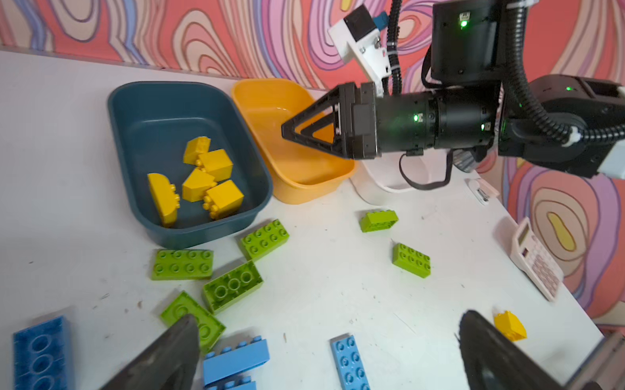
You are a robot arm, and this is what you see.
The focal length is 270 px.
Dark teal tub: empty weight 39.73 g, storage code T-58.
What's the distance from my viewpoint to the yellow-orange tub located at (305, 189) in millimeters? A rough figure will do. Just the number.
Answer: 391
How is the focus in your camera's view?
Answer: Most of the table is reasonably clear, but the dark shapes at the bottom edge are blurry.
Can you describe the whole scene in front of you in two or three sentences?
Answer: A white table holds a dark teal tub with yellow toy bricks in it, an orange tub beside it and a white container partly hidden behind a black robot arm and gripper. Green and blue bricks are scattered over the table, with one yellow brick off to the right. Behind the table is a colorful swirl-patterned cloth, and dark blurry shapes show at the bottom edge of the view.
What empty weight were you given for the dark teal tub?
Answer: The dark teal tub's empty weight is 39.73 g.
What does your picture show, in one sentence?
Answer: It shows a black robot gripper reaching over a white table with colored tubs and scattered toy building bricks.
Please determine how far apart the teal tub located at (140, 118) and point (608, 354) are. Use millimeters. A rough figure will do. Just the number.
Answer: 953
